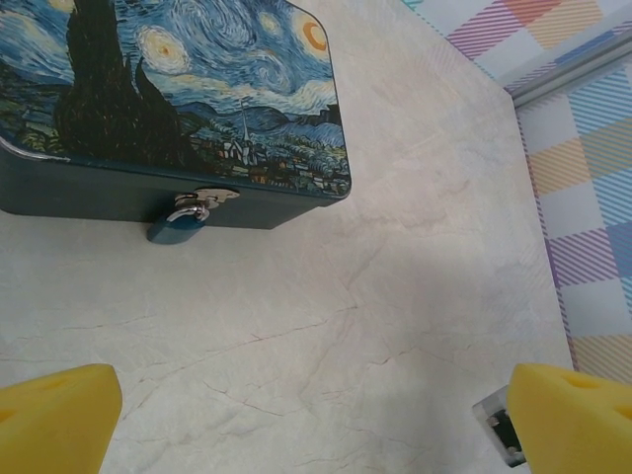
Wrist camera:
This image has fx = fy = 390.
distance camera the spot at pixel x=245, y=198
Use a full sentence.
In this image, the depth of the spot at pixel x=245, y=198 is roughly 20.7 cm.
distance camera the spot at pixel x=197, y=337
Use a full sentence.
In this image, the depth of the spot at pixel x=197, y=337 is roughly 22.7 cm.
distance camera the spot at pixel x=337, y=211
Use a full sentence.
In this image, the depth of the spot at pixel x=337, y=211 is roughly 33.4 cm.
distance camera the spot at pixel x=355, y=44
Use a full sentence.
In this image, the depth of the spot at pixel x=355, y=44 is roughly 42.3 cm.
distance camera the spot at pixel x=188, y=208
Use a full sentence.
In this image, the depth of the spot at pixel x=188, y=208 is roughly 19.7 cm.
